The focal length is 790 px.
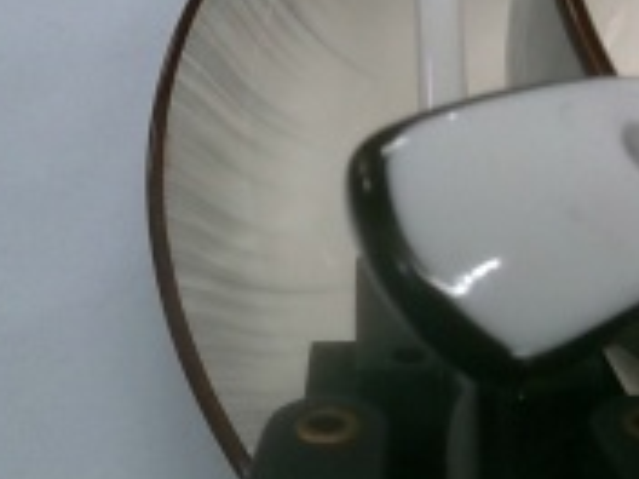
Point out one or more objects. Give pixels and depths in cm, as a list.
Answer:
- white ceramic soup spoon (615, 205): 4.7 cm

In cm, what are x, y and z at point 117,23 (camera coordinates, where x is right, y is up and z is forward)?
(-4.1, 4.4, 16.4)

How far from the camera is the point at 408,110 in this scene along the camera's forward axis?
14.8 centimetres

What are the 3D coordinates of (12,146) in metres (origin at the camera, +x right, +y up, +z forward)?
(-0.056, 0.017, 0.150)

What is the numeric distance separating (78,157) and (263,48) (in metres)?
0.041

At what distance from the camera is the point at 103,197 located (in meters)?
0.145

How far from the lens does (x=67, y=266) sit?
13.9 cm

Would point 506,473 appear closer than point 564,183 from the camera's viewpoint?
No

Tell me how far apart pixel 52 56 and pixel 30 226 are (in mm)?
38

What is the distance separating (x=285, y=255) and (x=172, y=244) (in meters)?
0.025

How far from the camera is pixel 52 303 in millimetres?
136

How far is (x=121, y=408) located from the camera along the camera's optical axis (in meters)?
0.127

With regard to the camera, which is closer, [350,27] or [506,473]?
[506,473]

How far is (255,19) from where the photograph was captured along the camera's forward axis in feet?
0.444

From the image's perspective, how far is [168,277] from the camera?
10.4cm

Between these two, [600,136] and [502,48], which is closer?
[600,136]

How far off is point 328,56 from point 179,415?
0.069 meters

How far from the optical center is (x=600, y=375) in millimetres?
74
